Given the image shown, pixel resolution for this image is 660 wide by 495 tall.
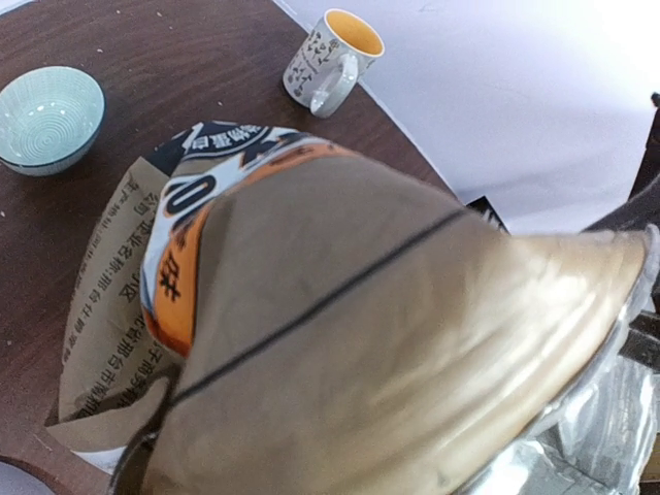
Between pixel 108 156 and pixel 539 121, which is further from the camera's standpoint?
pixel 539 121

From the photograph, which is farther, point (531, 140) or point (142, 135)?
point (531, 140)

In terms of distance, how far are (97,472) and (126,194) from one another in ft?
0.759

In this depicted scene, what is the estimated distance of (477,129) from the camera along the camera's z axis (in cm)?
52.7

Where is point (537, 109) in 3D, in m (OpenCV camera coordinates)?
(0.312, -0.233, 0.453)

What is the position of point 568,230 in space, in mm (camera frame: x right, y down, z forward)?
(423, -50, 545)

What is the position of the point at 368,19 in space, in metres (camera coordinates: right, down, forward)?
(0.050, -0.406, 0.496)

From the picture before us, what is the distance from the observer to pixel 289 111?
421 millimetres

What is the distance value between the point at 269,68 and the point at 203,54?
0.314 feet

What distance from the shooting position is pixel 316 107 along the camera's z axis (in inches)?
15.89

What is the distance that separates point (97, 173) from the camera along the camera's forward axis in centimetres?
26.6

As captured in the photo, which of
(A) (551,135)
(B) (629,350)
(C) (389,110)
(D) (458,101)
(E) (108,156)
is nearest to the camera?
(B) (629,350)

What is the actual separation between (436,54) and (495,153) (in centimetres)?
19.4

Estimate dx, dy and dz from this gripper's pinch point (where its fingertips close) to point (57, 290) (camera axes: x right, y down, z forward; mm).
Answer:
(-235, -26, 128)

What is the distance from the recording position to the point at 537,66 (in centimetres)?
41.0

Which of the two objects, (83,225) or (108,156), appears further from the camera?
(108,156)

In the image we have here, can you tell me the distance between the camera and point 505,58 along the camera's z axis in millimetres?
429

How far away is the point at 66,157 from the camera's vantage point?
20.4 centimetres

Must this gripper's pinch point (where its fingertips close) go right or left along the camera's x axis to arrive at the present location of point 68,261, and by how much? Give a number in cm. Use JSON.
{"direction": "left", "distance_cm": 23.2}

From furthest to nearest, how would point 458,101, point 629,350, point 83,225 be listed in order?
point 458,101
point 83,225
point 629,350

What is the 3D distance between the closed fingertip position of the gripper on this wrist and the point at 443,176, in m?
0.602

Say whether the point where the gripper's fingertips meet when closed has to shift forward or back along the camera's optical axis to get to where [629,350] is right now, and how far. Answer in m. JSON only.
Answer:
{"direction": "back", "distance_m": 0.033}

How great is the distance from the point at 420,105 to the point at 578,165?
0.291 meters

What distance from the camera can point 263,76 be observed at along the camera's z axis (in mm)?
417

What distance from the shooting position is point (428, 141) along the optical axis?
59.4 cm

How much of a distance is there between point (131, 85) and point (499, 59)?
0.508m

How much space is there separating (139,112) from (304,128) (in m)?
0.206
